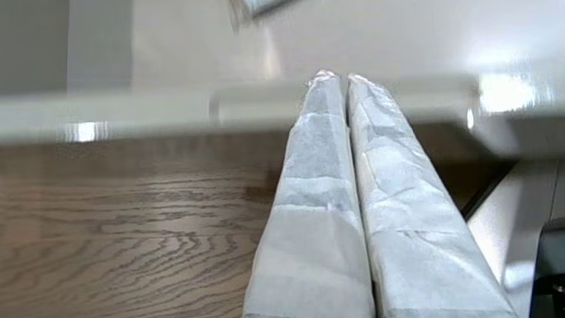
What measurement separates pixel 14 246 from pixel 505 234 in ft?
2.439

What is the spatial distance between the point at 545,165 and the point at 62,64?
50.1cm

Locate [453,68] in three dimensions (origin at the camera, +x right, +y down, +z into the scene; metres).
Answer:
(0.146, -0.078, 0.450)

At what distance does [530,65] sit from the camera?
0.443 m

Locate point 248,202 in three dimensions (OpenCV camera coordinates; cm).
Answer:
(-5.2, 6.8, 85.9)

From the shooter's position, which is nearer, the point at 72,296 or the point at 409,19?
the point at 409,19

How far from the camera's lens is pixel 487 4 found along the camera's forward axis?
17.91 inches

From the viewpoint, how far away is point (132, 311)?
0.858m

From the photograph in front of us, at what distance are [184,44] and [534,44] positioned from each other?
0.998 feet

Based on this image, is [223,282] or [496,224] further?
[223,282]

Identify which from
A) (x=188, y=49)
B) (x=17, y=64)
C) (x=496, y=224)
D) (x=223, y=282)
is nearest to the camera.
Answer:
(x=17, y=64)

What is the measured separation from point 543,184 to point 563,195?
2.2 cm

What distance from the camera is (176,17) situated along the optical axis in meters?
0.485

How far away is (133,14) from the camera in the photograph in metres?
0.490

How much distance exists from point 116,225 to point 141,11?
0.476 m

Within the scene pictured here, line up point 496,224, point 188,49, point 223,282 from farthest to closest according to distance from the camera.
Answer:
1. point 223,282
2. point 496,224
3. point 188,49

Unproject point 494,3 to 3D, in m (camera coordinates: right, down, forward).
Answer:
(0.185, -0.135, 0.454)

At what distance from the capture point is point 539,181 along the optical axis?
57.5 centimetres

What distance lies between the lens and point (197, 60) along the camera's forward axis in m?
0.477

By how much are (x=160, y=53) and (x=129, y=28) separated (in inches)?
1.55

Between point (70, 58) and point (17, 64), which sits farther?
point (70, 58)

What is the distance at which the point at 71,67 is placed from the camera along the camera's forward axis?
19.29 inches

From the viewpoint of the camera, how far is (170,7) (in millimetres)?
487
